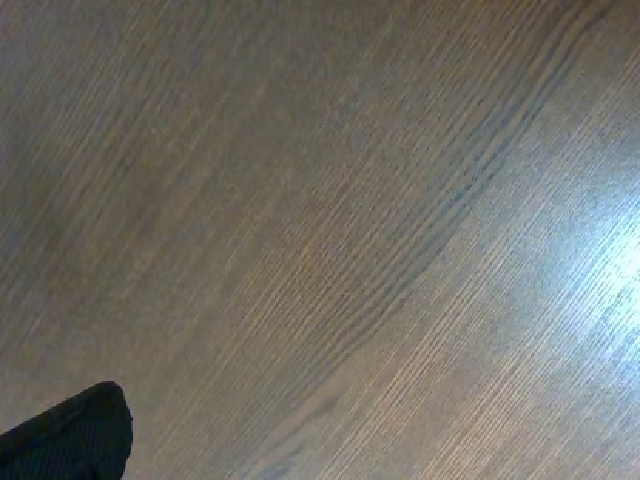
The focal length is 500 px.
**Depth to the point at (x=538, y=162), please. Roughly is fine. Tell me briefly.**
The point at (x=538, y=162) is at a depth of 27 cm.

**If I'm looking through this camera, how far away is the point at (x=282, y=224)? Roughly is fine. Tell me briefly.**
The distance from the camera to the point at (x=282, y=224) is 29 cm.

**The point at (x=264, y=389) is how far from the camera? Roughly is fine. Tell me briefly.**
Relative to the camera, the point at (x=264, y=389) sits at a depth of 30 cm.

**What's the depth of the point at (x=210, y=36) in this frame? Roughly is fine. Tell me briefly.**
The camera sees the point at (x=210, y=36) at a depth of 28 cm.

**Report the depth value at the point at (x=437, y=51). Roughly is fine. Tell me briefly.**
The camera is separated from the point at (x=437, y=51) by 27 cm.

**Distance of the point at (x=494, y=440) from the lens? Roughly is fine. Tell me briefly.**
The depth of the point at (x=494, y=440) is 29 cm.

